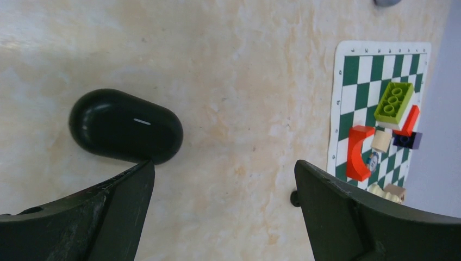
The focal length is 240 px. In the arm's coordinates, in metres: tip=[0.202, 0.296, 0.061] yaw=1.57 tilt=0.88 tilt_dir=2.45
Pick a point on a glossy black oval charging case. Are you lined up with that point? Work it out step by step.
Glossy black oval charging case: at (125, 129)
Where the gripper would land if it went straight down: (188, 146)
Error right in the picture ≈ -0.050 m
Error up in the picture ≈ 0.025 m
Picture right, in the arm's axes = (cos(yaw), sin(yaw)) = (cos(1.57), sin(1.57)) = (0.001, 1.000)
Picture up, in the arm's axes = (-sin(yaw), cos(yaw)) = (-1.000, 0.001)
Move = error right * picture right + error up * picture up = -0.050 * (0.001, 1.000) + 0.025 * (-1.000, 0.001) = (-0.025, -0.050) m
New position = tip + move = (0.202, 0.296) + (-0.025, -0.050) = (0.177, 0.246) m
Length of the move = sqrt((-0.025)^2 + (-0.050)^2) = 0.056 m
Lined up (within 0.02 m)? 0.056 >= 0.02, so no
